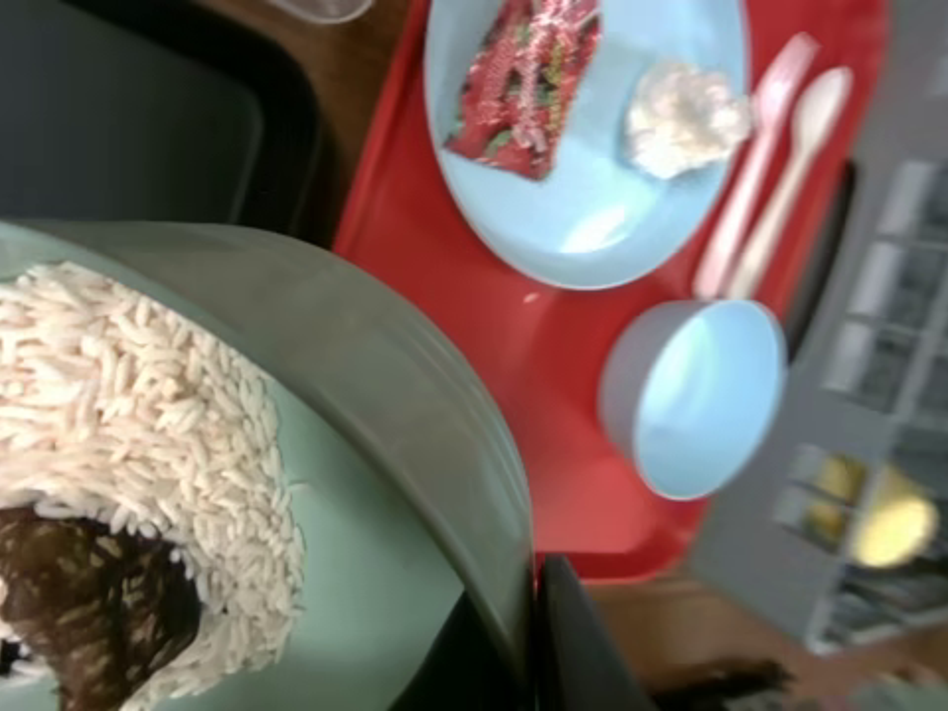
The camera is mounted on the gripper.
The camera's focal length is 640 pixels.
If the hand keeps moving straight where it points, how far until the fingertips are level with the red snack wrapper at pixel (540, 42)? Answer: About 22.8 centimeters along the axis.
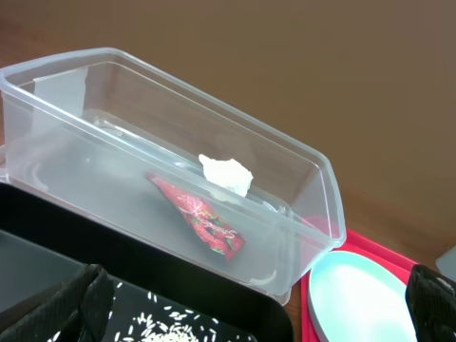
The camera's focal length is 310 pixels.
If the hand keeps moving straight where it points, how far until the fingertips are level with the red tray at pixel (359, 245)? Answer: About 30.0 centimeters along the axis.
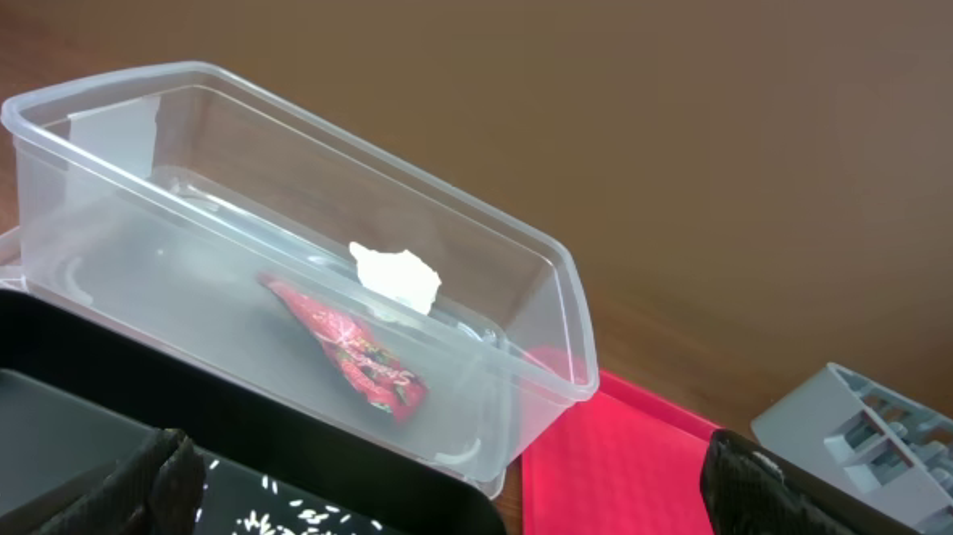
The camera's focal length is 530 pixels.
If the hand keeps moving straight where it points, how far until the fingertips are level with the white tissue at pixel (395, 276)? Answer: About 26.6 centimeters along the axis.
